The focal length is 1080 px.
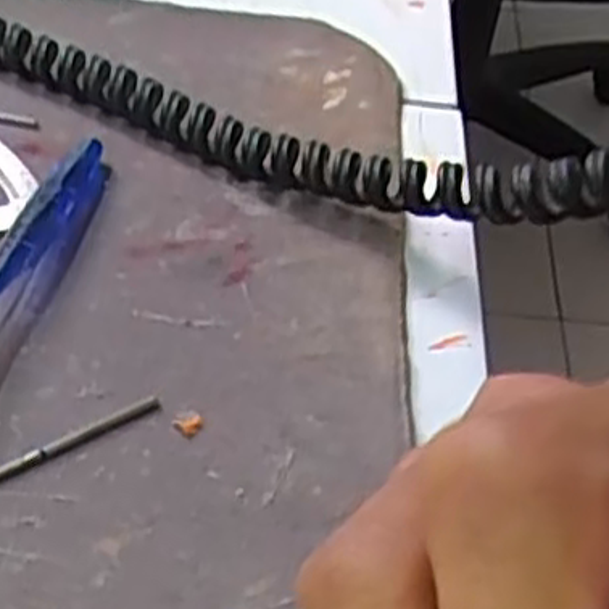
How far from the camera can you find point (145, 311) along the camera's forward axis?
26.6 centimetres

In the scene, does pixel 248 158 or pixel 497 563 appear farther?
pixel 248 158

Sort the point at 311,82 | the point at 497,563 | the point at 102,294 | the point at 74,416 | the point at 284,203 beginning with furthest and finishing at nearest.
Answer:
1. the point at 311,82
2. the point at 284,203
3. the point at 102,294
4. the point at 74,416
5. the point at 497,563

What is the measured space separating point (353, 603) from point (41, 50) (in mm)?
250

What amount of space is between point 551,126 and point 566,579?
1.58 metres

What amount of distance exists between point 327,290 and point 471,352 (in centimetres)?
3.9

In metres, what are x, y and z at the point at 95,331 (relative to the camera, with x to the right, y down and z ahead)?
(-0.051, 0.006, 0.259)

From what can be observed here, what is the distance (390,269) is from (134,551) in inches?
4.24

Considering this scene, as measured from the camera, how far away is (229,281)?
27.9cm

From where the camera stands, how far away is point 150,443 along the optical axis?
23.7 cm

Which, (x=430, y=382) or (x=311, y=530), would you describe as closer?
(x=311, y=530)

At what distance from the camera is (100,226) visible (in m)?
0.29

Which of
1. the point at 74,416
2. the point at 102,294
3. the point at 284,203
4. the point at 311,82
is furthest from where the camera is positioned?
the point at 311,82

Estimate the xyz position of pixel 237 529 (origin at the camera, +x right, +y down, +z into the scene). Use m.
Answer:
(-0.014, 0.047, 0.224)

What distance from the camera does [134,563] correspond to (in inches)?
8.45

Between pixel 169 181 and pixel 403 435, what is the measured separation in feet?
0.35

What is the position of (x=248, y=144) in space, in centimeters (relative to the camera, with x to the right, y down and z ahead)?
(-1.6, -4.4, 30.2)

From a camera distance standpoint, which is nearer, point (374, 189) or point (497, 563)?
point (497, 563)

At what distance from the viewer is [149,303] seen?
10.55 inches

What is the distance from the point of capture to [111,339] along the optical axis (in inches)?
10.17

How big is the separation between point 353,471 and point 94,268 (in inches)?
3.48

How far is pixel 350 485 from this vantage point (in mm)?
236

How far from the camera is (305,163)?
29.2 centimetres
